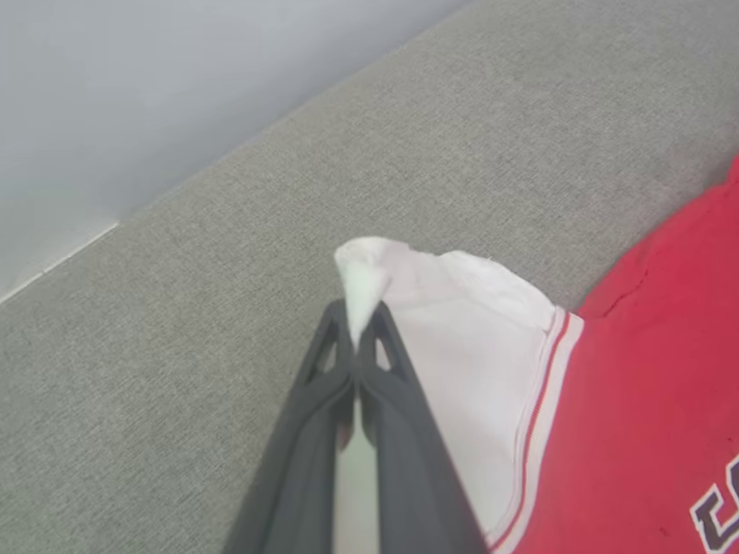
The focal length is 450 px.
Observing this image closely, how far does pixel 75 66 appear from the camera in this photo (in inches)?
13.06

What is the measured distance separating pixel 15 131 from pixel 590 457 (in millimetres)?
436

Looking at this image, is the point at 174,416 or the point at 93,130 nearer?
the point at 174,416

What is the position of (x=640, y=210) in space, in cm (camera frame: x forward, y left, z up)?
(25.9, -15.9, 3.9)

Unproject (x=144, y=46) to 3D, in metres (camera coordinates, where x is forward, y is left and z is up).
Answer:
(0.355, 0.177, 0.183)

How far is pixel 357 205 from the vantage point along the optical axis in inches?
10.52

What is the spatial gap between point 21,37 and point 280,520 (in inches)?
14.83

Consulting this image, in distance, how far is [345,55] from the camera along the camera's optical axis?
0.498m

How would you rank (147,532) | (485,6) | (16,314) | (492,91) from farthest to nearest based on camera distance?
(485,6) → (492,91) → (16,314) → (147,532)

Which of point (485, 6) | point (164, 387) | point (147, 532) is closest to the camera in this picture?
point (147, 532)

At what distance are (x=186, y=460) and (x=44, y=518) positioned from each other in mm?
67

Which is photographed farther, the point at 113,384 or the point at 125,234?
the point at 125,234

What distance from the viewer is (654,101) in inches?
11.75

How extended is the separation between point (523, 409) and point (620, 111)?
0.216 m

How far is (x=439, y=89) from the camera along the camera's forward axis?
0.312 meters

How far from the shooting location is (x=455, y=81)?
31.5 cm

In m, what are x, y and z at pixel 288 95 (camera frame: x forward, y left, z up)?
(0.485, 0.086, 0.196)

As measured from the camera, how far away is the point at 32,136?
0.347 meters

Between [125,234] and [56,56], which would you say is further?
[56,56]

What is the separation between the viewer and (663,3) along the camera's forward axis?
35.2 cm

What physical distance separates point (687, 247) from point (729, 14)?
24.8 cm

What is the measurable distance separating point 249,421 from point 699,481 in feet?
0.687

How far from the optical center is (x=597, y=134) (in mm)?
285
